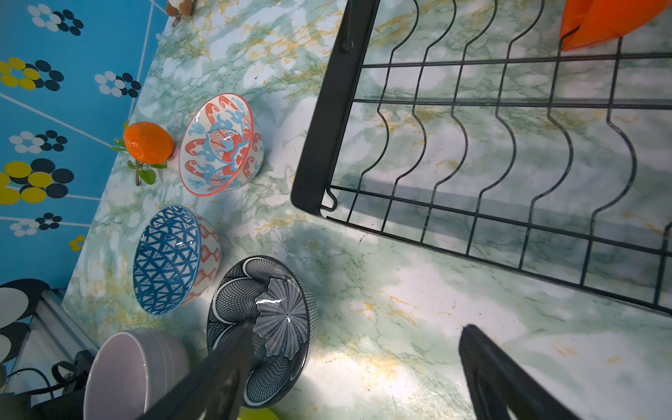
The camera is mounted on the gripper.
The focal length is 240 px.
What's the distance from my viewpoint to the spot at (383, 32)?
Around 28.4cm.
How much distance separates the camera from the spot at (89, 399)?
Around 27.6cm.
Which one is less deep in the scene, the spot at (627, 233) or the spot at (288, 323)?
The spot at (627, 233).
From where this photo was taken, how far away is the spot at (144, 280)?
Around 28.8cm.
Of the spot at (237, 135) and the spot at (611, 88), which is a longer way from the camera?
The spot at (237, 135).
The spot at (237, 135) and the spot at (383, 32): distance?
Around 23.0cm.
